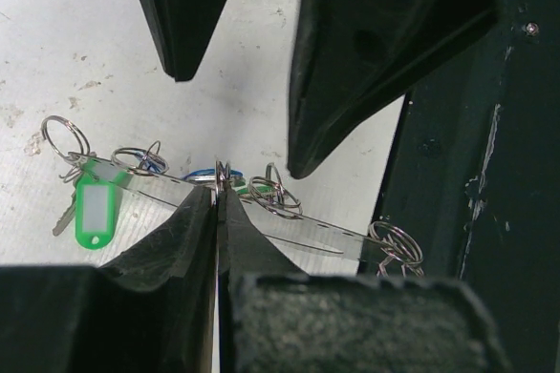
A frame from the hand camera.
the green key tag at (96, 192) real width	0.9 in
